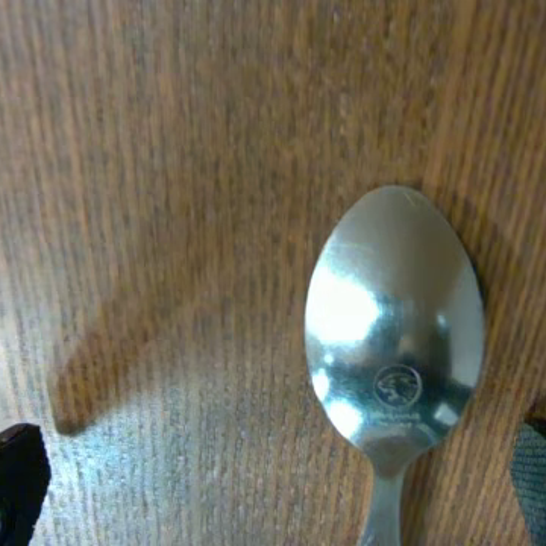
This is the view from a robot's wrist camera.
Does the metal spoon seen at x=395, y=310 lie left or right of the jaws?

right

